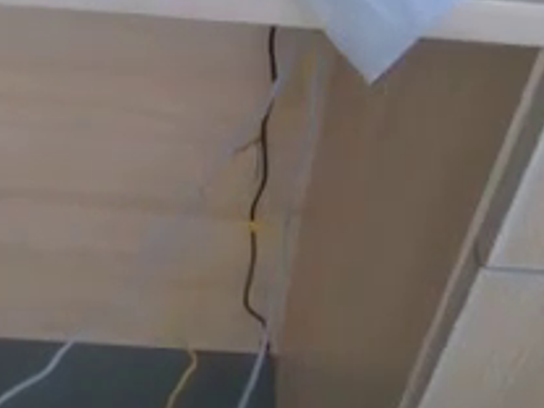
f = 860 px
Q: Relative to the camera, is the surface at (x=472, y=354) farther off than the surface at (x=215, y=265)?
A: No.
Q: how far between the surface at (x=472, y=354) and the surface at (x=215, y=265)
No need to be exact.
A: They're about 670 millimetres apart.
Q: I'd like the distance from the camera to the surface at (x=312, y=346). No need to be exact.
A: About 913 millimetres from the camera.
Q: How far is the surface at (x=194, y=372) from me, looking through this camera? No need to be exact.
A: The depth is 1239 millimetres.
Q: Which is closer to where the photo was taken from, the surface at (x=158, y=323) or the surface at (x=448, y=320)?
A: It looks like the surface at (x=448, y=320) is nearer.
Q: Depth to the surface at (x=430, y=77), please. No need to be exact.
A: Somewhere near 517 millimetres.
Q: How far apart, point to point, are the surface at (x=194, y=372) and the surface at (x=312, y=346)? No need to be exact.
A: Just about 371 millimetres.
